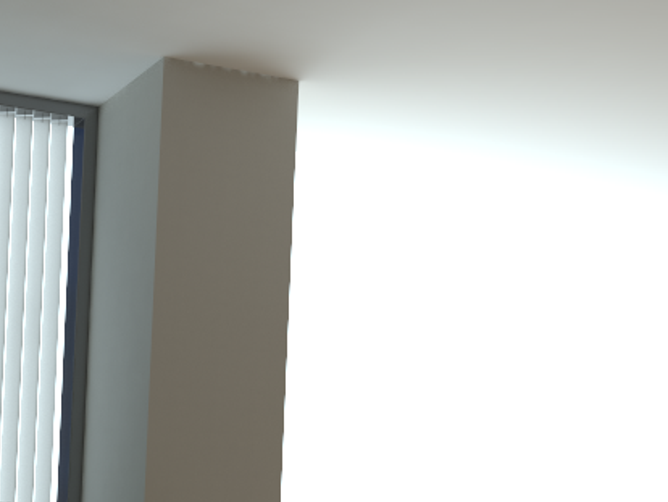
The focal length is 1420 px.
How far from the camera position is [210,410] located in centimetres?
575

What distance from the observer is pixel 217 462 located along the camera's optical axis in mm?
5726

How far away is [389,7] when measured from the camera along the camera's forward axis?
5.26 m

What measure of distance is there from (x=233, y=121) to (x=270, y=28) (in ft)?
1.91

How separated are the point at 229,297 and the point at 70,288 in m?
1.05

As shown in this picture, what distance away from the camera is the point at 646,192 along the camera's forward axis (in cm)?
797

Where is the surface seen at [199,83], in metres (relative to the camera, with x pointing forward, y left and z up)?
(5.93, 0.55, 0.67)

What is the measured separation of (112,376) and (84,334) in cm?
42

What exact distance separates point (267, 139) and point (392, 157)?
145 centimetres

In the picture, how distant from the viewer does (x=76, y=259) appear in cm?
650

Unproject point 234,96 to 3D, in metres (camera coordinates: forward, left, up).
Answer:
(6.00, 0.41, 0.62)

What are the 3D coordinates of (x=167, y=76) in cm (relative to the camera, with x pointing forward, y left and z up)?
(587, 67, 69)

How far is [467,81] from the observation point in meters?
6.09

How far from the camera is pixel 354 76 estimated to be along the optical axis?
607 cm

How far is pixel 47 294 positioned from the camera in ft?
21.3

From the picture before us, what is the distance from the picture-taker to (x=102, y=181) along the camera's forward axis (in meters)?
6.46
